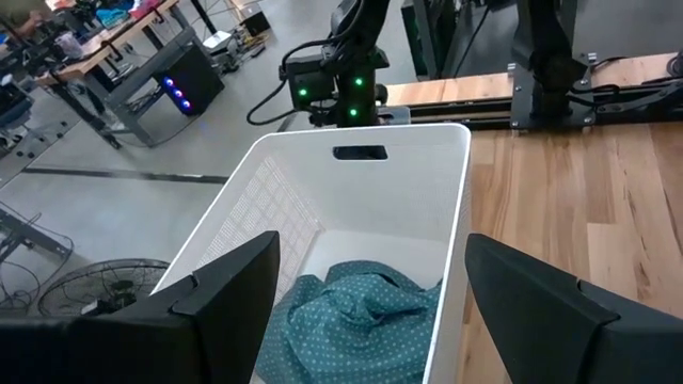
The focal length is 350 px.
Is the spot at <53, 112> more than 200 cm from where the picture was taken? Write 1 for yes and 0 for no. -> 1
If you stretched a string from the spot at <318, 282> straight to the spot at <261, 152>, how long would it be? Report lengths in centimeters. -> ~20.2 cm
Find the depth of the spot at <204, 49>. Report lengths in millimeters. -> Close to 3355 mm.
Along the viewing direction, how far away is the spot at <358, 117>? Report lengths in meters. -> Roughly 0.523 m from the viewpoint.
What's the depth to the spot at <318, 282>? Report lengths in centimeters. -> 45.3 cm, roughly.
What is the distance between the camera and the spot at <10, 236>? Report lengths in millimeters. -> The depth is 2341 mm.
